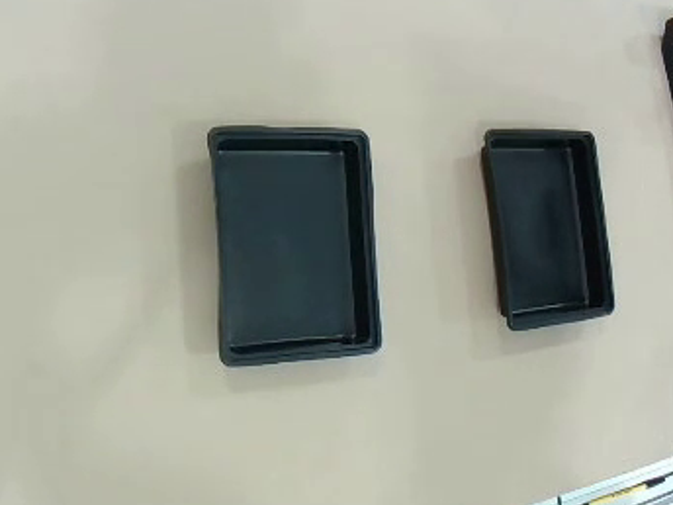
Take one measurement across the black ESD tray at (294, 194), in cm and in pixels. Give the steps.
Physical size ≈ 19.0 cm
Opposite edges: (290, 130), (301, 359)
Size in pixels = √((301 - 290)² + (359 - 130)²) = 229 px
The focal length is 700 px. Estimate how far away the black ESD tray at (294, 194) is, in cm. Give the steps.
Distance = focal length · physical size / size in pixels = 700 · 19.0 / 229 = 58.1 cm
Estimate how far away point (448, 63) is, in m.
0.627
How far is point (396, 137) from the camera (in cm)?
61.5
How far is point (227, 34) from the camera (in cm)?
55.7
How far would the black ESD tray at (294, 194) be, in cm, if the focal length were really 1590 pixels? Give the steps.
Distance = focal length · physical size / size in pixels = 1590 · 19.0 / 229 = 131.9 cm
